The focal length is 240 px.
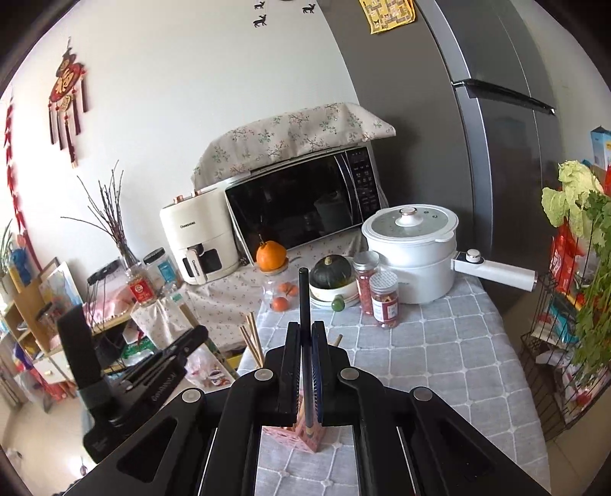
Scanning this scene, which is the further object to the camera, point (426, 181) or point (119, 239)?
point (119, 239)

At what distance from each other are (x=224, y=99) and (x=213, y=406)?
3.427 ft

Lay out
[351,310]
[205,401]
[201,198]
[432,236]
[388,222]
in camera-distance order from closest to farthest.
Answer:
1. [205,401]
2. [432,236]
3. [388,222]
4. [351,310]
5. [201,198]

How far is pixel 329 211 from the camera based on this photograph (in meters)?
0.708

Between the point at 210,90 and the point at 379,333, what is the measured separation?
1.064 m

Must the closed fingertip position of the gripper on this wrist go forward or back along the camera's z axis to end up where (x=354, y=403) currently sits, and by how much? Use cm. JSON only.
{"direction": "back", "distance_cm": 5.8}

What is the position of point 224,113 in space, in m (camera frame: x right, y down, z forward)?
(-0.338, -0.635, 0.762)

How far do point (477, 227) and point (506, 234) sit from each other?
112mm

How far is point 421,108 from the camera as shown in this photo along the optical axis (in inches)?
20.83

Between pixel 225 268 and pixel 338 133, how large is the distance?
0.556 m

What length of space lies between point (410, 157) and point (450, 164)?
0.627 ft

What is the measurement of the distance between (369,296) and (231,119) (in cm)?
84.8

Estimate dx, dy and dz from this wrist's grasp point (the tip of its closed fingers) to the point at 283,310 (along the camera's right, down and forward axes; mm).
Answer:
(-68, 82, 527)

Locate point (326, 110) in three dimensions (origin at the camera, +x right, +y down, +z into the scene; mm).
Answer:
(55, -449, 557)

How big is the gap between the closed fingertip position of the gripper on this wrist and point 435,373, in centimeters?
35.9

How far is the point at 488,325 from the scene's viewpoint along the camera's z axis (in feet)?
1.243

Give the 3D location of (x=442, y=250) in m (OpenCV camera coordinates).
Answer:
(0.281, -0.038, 0.433)

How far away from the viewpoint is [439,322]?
1.473 feet

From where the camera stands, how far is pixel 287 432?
0.253m

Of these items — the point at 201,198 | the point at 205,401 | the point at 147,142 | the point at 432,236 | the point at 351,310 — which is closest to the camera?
the point at 205,401

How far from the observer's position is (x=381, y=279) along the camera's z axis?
458 millimetres

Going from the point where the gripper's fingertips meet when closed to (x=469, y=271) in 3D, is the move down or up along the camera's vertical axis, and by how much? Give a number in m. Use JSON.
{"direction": "up", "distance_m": 0.030}

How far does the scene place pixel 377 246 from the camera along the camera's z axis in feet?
1.618

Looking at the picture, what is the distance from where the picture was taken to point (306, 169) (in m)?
0.634

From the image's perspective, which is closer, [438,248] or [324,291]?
[438,248]

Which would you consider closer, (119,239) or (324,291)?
(324,291)

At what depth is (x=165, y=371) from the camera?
15.5cm
